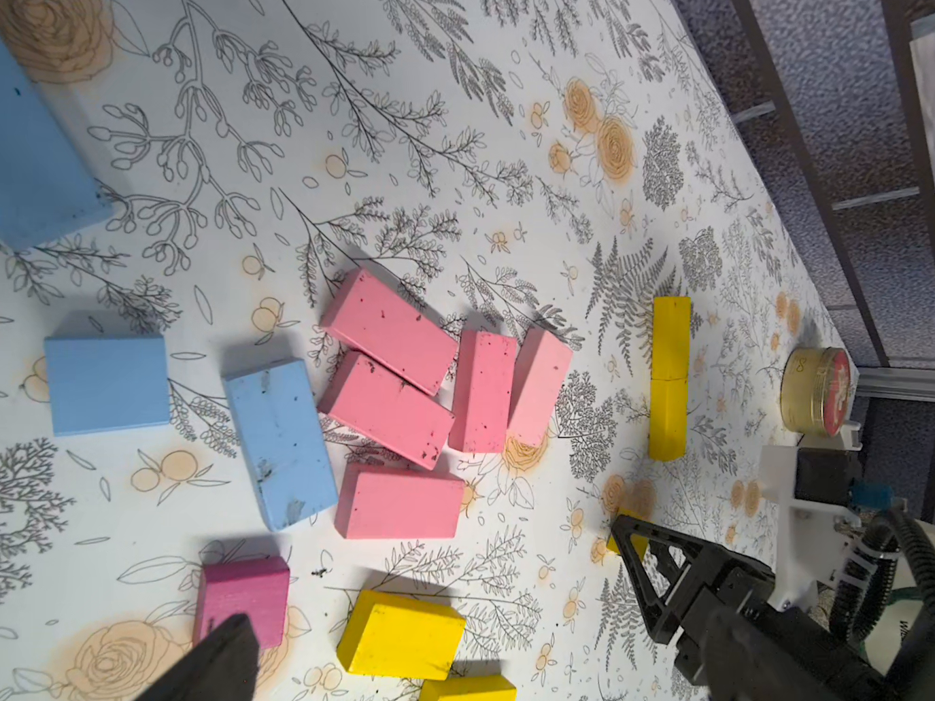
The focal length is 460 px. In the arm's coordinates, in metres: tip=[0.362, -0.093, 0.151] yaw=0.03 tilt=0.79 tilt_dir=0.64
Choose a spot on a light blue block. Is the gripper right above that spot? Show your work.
Light blue block: pixel (270, 398)
Where the gripper would land: (290, 495)
Gap right in the picture: about -0.007 m
Gap up in the picture: about 0.037 m
Picture right, in the arm's axes = (cos(yaw), sin(yaw)) = (cos(0.03), sin(0.03)) = (1.000, 0.030)
Picture up, in the arm's axes = (-sin(yaw), cos(yaw)) = (-0.030, 1.000)
Move = gap right * picture right + gap up * picture up = -0.007 * (1.000, 0.030) + 0.037 * (-0.030, 1.000) = (-0.008, 0.037) m
New position = tip + move = (0.362, -0.093) + (-0.008, 0.037) = (0.354, -0.056) m
Length of the move = sqrt((-0.008)^2 + 0.037^2) = 0.038 m
Lined up (within 0.02 m)? 0.038 >= 0.02, so no
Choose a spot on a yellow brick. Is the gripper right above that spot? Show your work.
Yellow brick: pixel (669, 367)
Where the gripper would land: (290, 495)
Gap right in the picture: about 0.280 m
Gap up in the picture: about 0.041 m
Picture right, in the arm's axes = (cos(yaw), sin(yaw)) = (cos(0.03), sin(0.03)) = (1.000, 0.030)
Picture up, in the arm's axes = (-sin(yaw), cos(yaw)) = (-0.030, 1.000)
Move = gap right * picture right + gap up * picture up = 0.280 * (1.000, 0.030) + 0.041 * (-0.030, 1.000) = (0.279, 0.049) m
New position = tip + move = (0.362, -0.093) + (0.279, 0.049) = (0.641, -0.044) m
Length of the move = sqrt(0.279^2 + 0.049^2) = 0.283 m
Lined up (within 0.02 m)? 0.283 >= 0.02, so no
